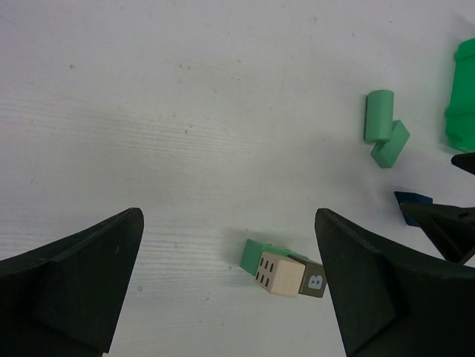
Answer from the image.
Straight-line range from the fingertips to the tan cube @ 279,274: 11.0cm.
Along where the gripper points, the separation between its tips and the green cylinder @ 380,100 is 21.9cm.
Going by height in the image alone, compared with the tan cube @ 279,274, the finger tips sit higher.
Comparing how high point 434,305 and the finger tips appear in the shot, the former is lower.
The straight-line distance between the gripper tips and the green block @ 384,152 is 28.5cm.
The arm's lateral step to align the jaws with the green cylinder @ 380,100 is 17.5cm right.
